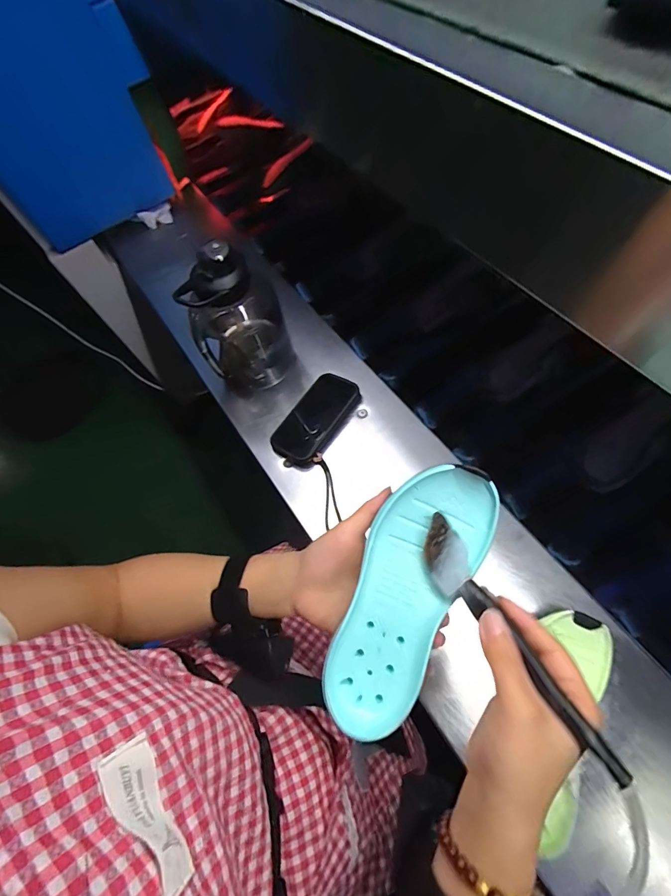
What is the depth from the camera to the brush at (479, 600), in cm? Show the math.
Edge pixels: (430, 523), (623, 790)
True span across the line of sight ~ 21.1 cm
Span in the image = sqrt((623 - 430)**2 + (790 - 523)**2) = 329 px
Focal length ~ 400 px
Distance from the camera = focal length * true span / span in the image = 400 * 21.1 / 329 = 25.7 cm
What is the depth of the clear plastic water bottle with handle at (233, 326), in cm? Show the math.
Edge pixels: (205, 244), (273, 387)
True span across the line of sight ~ 23.6 cm
Span in the image = sqrt((273 - 205)**2 + (387 - 244)**2) = 158 px
Distance from the camera = focal length * true span / span in the image = 400 * 23.6 / 158 = 59.7 cm
